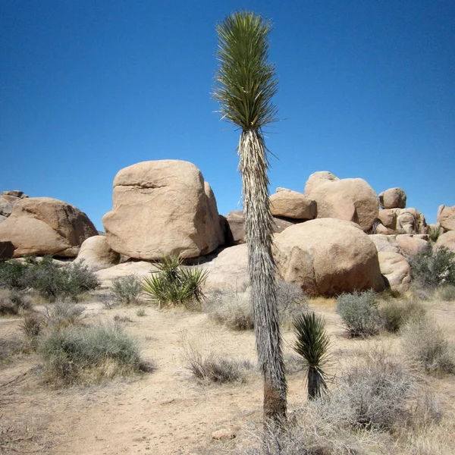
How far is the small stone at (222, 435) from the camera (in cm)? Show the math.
Edge pixels: (211, 434), (235, 434)
Physical size ≈ 27.8 cm
Size in pixels = 235 - 211 = 24 px
Focal length ≈ 390 px
Depth = focal length * physical size / size in pixels = 390 * 27.8 / 24 = 451.8 cm
